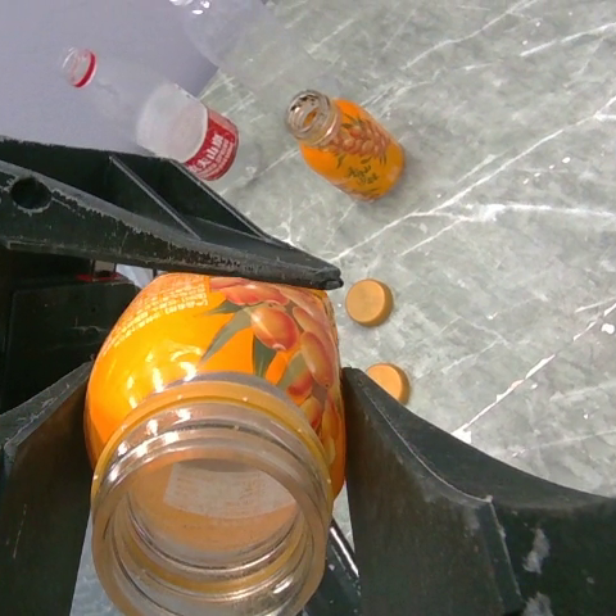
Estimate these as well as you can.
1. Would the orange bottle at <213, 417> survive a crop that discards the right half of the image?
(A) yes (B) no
A
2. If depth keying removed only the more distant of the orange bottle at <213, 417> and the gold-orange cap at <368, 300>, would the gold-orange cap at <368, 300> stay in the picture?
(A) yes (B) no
B
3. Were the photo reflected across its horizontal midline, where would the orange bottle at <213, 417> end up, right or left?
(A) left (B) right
A
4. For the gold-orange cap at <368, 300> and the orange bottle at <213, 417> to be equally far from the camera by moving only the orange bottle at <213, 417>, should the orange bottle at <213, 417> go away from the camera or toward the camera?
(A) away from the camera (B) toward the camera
A
